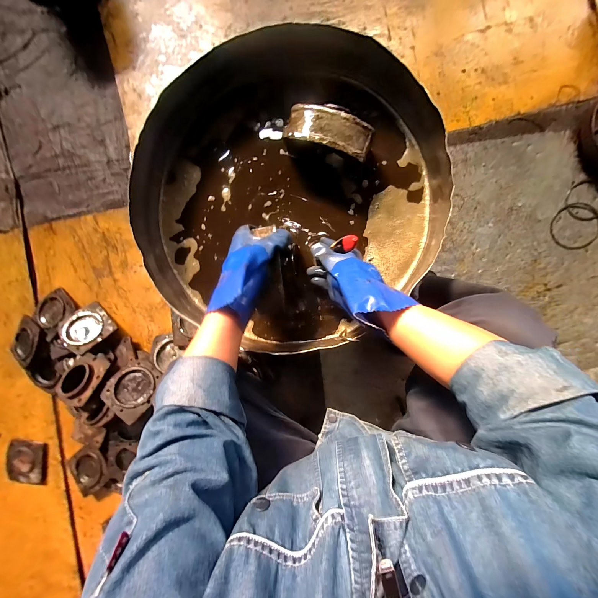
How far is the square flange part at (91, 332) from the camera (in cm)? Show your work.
Edge pixels: (63, 345), (107, 312)
True size ≈ 19.3 cm
Apparent size = √((107 − 63)² + (345 − 312)²) = 55 px
Focal length ≈ 250 px
Depth = focal length × true size ÷ apparent size = 250 × 19.3 ÷ 55 = 87.7 cm
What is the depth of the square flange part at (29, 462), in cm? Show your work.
Edge pixels: (26, 440), (26, 484)
True size ≈ 17.6 cm
Apparent size = 484 − 440 = 44 px
Depth = focal length × true size ÷ apparent size = 250 × 17.6 ÷ 44 = 100.0 cm
